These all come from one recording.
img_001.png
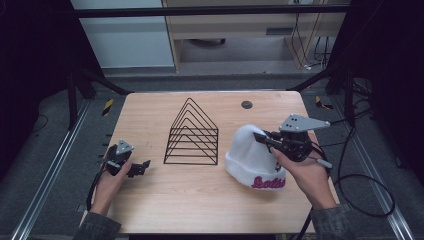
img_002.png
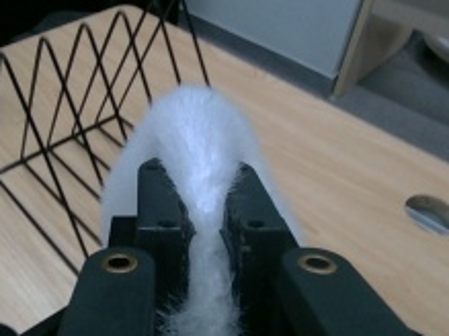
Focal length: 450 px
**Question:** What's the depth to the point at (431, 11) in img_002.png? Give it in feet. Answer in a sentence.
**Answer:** From where the picture was taken, the point at (431, 11) in img_002.png is about 4.5 feet away.

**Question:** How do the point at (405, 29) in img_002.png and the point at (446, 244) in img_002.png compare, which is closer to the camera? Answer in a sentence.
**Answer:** For the point at (405, 29) in img_002.png versus the point at (446, 244) in img_002.png, closer to the camera is the point at (446, 244) in img_002.png.

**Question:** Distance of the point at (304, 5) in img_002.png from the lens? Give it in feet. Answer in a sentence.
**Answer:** The distance between the lens and the point at (304, 5) in img_002.png is 5.1 feet.

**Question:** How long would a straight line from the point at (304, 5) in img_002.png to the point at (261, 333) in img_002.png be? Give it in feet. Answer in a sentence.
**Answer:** The estimated distance from the point at (261, 333) in img_002.png to the point at (304, 5) in img_002.png is 5.2 feet.

